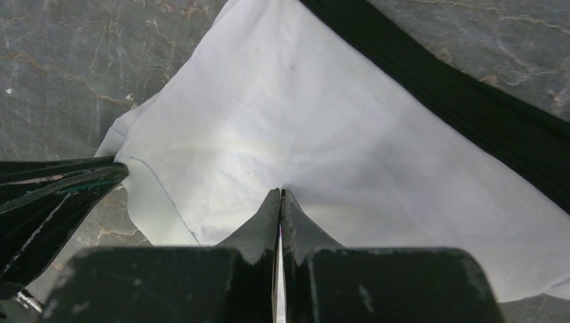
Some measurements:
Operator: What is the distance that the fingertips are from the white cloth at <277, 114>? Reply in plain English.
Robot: Straight-line range from the fingertips to the white cloth at <277, 114>: 0.043 metres.
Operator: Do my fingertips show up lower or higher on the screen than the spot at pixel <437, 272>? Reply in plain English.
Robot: In the photo, the fingertips appear higher than the spot at pixel <437, 272>.
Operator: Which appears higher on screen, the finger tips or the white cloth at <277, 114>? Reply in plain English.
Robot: The white cloth at <277, 114> is higher in the image.
